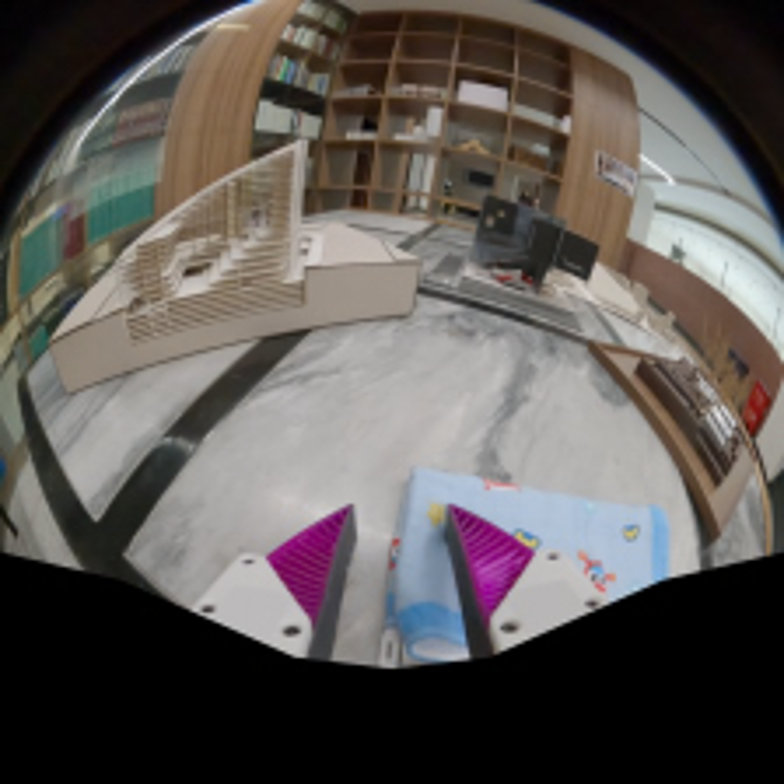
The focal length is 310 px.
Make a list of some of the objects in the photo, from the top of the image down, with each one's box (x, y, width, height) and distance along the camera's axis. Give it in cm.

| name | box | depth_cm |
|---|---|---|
| white architectural model | [52, 140, 368, 252] | 29.1 |
| light blue folded cloth | [385, 469, 283, 193] | 16.7 |

